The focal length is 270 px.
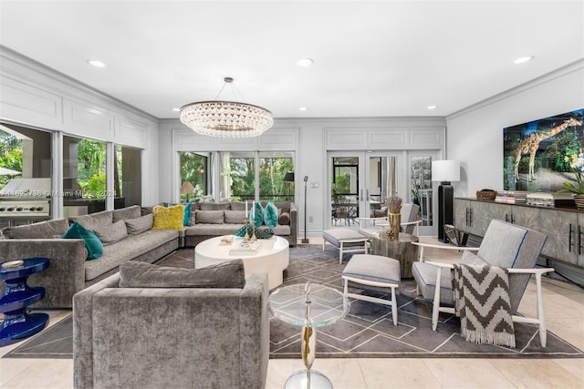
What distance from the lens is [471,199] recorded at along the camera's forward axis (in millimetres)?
4609

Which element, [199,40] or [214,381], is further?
[199,40]

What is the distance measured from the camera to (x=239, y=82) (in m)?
3.78

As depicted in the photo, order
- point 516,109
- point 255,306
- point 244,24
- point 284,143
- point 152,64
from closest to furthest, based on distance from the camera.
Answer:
point 255,306
point 244,24
point 152,64
point 516,109
point 284,143

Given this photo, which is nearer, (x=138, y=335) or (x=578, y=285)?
(x=138, y=335)

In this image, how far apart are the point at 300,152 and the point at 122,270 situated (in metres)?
4.85

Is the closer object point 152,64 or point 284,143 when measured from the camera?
point 152,64

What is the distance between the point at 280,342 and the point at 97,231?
112 inches

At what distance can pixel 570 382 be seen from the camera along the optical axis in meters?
1.72

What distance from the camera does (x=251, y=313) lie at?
139 centimetres

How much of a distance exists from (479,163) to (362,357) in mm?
4595

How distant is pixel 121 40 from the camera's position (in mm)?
2691

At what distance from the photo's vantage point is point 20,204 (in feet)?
10.7

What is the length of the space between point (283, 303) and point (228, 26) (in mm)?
2363

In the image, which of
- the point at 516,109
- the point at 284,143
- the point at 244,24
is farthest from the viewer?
the point at 284,143

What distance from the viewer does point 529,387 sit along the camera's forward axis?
168cm

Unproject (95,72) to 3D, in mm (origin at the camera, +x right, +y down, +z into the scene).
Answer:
(-2493, -1550, 3471)

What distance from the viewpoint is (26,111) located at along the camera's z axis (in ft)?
10.2

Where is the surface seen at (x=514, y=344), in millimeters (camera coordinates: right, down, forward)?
(1664, 1128, 2051)

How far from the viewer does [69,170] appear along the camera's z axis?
12.9 ft

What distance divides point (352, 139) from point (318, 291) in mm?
4732

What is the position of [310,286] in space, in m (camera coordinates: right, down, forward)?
(0.13, 0.63, 1.88)

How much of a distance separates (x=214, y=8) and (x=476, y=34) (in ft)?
7.92
